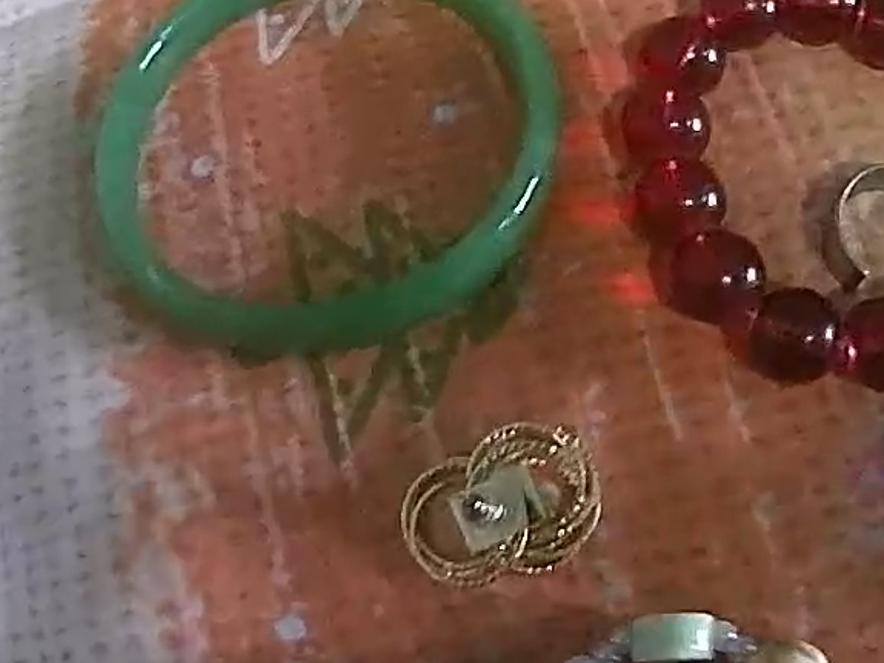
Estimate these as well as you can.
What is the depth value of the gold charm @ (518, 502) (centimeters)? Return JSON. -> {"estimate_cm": 12.3}
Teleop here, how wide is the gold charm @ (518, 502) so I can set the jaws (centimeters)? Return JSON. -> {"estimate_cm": 1.8}
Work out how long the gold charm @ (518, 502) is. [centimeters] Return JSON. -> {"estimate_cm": 2.6}
